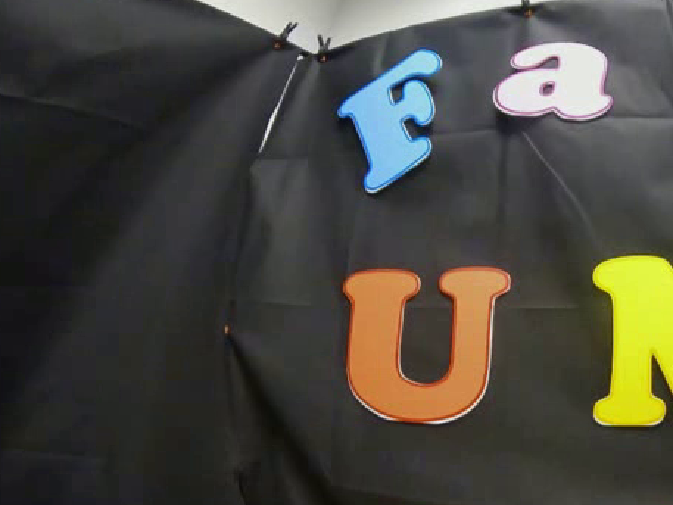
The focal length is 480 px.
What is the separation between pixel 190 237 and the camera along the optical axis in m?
0.881

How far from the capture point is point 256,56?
102.8cm

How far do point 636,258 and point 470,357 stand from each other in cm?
28.1

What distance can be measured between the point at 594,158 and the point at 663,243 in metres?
0.179

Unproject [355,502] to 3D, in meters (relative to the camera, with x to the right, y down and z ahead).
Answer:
(-0.006, 0.444, 0.673)

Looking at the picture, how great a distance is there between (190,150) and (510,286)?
686mm

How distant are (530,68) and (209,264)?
68.8 centimetres

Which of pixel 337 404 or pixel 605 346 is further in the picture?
pixel 337 404

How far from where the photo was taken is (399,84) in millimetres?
868

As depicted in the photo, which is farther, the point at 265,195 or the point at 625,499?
the point at 265,195

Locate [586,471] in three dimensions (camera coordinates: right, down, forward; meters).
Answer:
(0.311, 0.333, 0.494)

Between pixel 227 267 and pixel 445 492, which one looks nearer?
pixel 445 492

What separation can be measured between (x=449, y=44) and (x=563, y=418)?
795mm

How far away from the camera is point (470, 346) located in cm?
62.7

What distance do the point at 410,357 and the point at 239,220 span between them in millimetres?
482

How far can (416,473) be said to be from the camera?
62.6cm

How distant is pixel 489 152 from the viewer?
2.307 ft

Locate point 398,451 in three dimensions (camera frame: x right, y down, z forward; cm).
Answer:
(7.4, 33.3, 64.9)

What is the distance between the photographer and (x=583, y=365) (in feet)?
1.751

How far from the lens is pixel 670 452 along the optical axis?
1.436 ft

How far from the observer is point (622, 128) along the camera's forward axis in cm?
58.9
